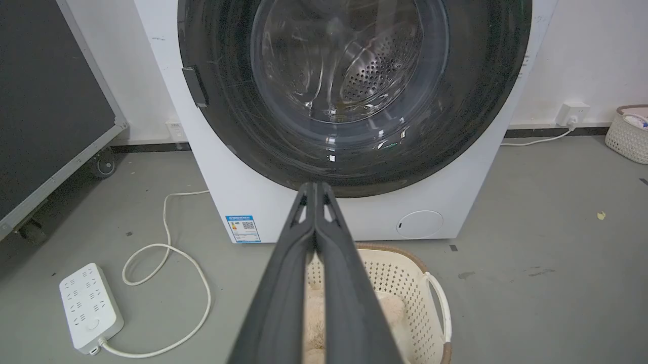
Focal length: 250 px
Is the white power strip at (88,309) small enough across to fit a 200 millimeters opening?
yes
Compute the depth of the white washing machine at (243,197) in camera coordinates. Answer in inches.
Estimated at 22.1 inches.
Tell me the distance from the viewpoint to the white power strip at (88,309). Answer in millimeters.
Close to 552 millimeters.
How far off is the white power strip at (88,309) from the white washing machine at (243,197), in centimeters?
I'd say 45.4 centimeters.
